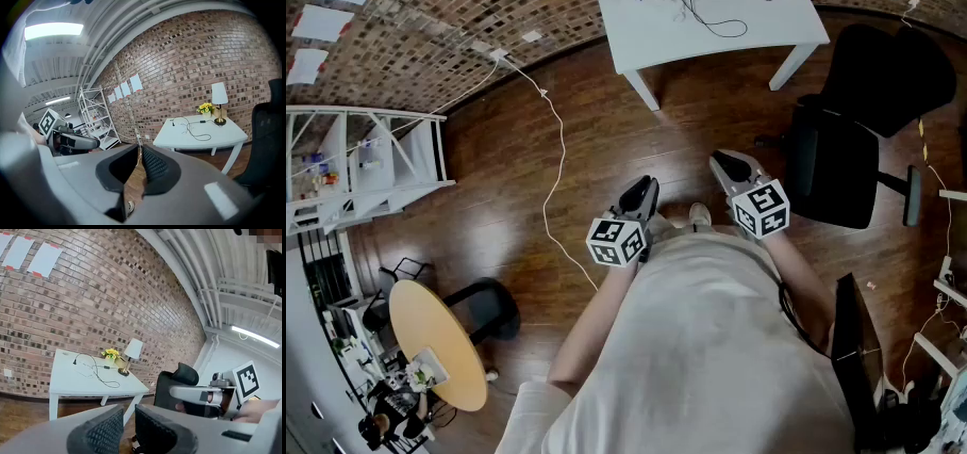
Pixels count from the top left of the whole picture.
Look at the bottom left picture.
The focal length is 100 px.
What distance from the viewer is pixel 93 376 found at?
2.137 feet

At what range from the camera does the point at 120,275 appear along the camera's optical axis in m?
0.985

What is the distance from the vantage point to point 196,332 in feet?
9.133

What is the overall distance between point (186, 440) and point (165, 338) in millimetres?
1867

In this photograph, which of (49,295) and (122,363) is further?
(122,363)

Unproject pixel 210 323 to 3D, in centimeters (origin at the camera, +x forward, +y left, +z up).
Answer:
(279.5, -214.1, 61.8)

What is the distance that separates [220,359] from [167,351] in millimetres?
2471

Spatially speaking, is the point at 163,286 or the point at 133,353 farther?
the point at 163,286

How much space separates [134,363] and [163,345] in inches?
27.52

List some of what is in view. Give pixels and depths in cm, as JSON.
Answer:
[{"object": "lamp", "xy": [131, 351], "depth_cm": 92.3}]

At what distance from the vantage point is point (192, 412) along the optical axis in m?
0.179

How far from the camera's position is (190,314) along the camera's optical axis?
221.8cm

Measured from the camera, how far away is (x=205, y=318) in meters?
2.953

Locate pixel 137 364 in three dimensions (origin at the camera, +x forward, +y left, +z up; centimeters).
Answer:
(156.5, 5.5, -37.0)

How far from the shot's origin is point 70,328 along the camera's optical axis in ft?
2.662

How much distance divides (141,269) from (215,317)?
7.737 feet

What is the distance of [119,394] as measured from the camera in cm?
64.9

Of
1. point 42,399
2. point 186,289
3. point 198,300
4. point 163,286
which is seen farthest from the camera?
point 198,300
